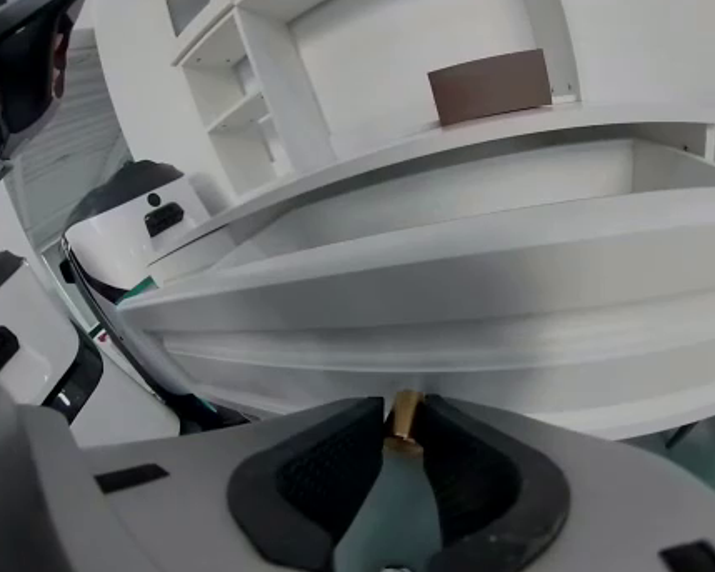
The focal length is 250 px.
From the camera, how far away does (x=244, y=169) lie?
78.3 centimetres

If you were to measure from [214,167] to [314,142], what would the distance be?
1.976ft

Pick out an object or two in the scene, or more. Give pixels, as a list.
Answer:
- small brass knob [405, 416]

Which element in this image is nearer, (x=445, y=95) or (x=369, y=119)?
(x=445, y=95)

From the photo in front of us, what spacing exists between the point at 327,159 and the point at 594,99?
0.724m

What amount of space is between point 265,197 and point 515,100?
0.405 m

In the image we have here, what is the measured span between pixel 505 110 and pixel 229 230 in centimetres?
46.8

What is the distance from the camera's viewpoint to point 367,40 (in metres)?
0.552

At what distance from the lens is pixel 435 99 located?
1.129ft

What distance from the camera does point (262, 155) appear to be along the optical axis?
850 mm

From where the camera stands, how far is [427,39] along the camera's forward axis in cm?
49.6

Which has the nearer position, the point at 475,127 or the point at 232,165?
the point at 475,127

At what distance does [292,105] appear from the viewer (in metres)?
0.610

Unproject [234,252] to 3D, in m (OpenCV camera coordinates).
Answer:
(-0.167, -0.043, 0.331)

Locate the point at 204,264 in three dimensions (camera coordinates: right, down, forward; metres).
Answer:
(-0.266, -0.035, 0.415)

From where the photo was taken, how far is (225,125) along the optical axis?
67.3 centimetres

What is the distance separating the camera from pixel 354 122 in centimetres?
72.0

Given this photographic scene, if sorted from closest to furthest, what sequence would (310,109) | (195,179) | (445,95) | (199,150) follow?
(445,95) < (310,109) < (199,150) < (195,179)
